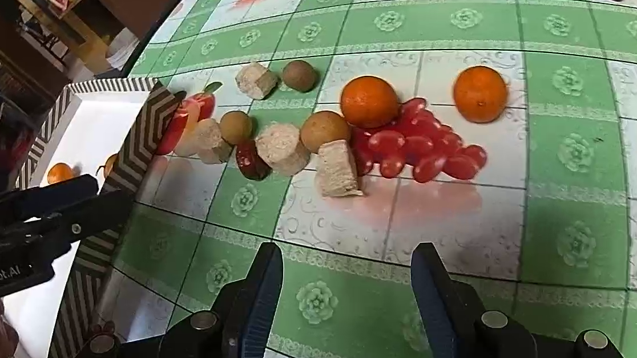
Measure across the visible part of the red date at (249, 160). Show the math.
True span ≈ 2.7 cm
Edges: (240, 144), (261, 180)
Span in the image = √((261 - 240)² + (180 - 144)²) = 42 px
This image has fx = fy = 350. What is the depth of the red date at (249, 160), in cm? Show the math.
Distance = focal length · true span / span in the image = 350 · 2.7 / 42 = 22.5 cm
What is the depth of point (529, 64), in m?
0.191
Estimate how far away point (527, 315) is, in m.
0.133
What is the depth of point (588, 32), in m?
0.185
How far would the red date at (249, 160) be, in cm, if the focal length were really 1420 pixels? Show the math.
Distance = focal length · true span / span in the image = 1420 · 2.7 / 42 = 91.3 cm
